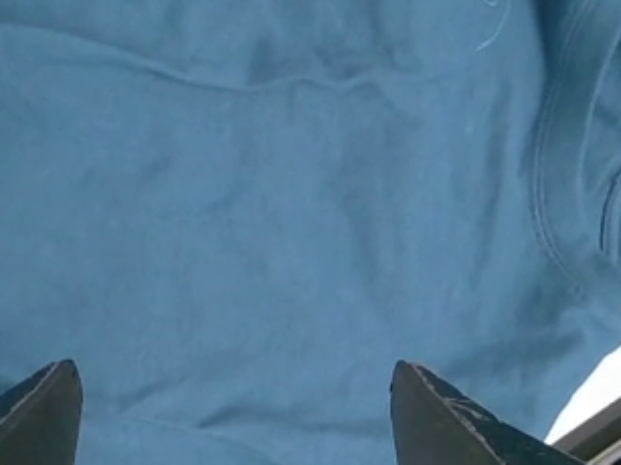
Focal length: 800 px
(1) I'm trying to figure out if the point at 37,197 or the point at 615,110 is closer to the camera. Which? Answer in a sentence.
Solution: Of the point at 615,110 and the point at 37,197, the one nearer the lens is the point at 37,197.
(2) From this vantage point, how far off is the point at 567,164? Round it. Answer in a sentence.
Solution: The depth of the point at 567,164 is 14 in.
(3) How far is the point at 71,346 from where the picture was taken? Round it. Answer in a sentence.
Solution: The camera's distance to the point at 71,346 comes out to 12 in.
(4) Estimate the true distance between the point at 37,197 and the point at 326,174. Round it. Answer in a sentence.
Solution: The straight-line distance between the point at 37,197 and the point at 326,174 is 4 in.
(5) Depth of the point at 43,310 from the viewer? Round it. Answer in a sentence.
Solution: From the viewpoint of this photo, the point at 43,310 is 11 in away.
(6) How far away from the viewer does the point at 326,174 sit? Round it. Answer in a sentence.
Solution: The point at 326,174 is at a depth of 13 in.
